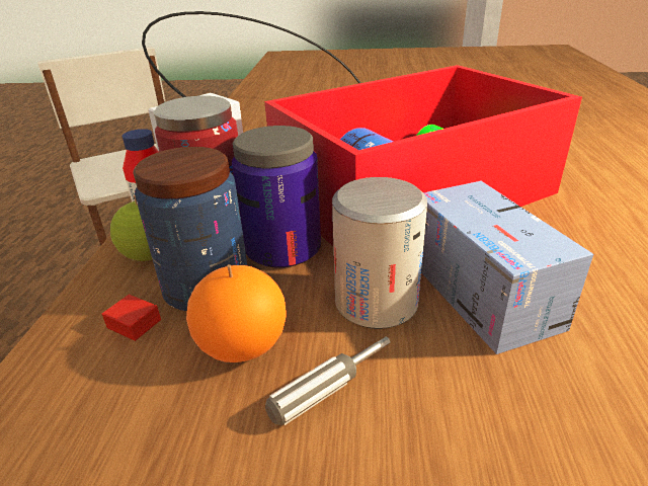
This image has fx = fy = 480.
In this picture, how far from the camera is pixel 524,142, in cm? Roughly is fine. Return JSON.
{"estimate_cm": 52}

In this picture, how far from the camera is pixel 91,238, in cm? Roughly is fine. Return JSON.
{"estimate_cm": 233}

In this picture, how far from the camera is the screwdriver @ 316,385, in cm? Roughly is fine. Return JSON.
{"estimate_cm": 33}

In this picture, how far from the camera is the can @ 378,250, in cm? Roughly is fine. Return JSON.
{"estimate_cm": 36}

